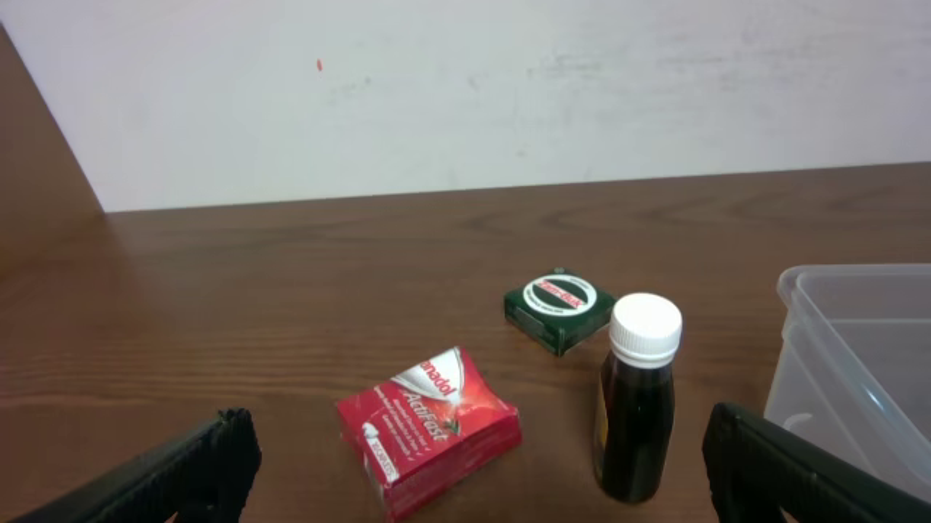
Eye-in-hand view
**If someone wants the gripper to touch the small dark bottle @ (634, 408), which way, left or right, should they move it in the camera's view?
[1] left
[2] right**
2

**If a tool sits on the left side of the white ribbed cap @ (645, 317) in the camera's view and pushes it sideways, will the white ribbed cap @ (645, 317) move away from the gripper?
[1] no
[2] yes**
2

